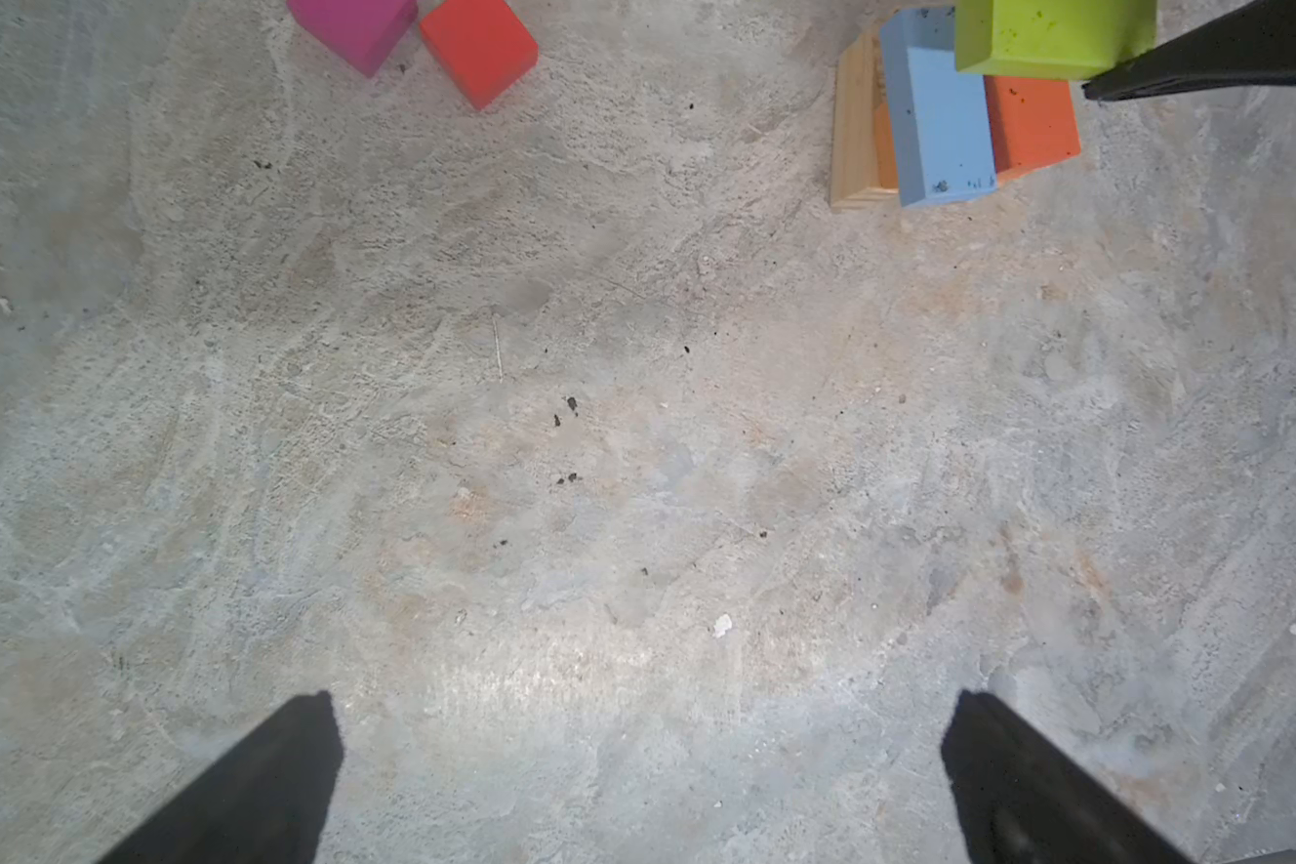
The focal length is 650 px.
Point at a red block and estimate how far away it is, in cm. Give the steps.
Position in the image: (476, 35)
Opposite edges: (445, 68), (516, 14)
Apparent size = sqrt((516 - 445)**2 + (68 - 14)**2) = 89 px
Physical size ~ 3.1 cm
Depth = focal length * physical size / apparent size = 650 * 3.1 / 89 = 22.6 cm
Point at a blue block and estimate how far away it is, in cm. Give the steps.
Position in the image: (939, 101)
Opposite edges: (889, 111), (985, 98)
Apparent size = sqrt((985 - 889)**2 + (111 - 98)**2) = 97 px
Physical size ~ 3.3 cm
Depth = focal length * physical size / apparent size = 650 * 3.3 / 97 = 22.1 cm
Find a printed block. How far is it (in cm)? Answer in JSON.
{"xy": [1056, 11], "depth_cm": 18.5}
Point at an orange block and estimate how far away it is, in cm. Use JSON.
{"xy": [1030, 104], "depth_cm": 22.9}
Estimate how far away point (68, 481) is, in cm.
21.6
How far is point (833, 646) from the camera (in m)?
0.275
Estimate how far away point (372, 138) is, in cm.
23.7
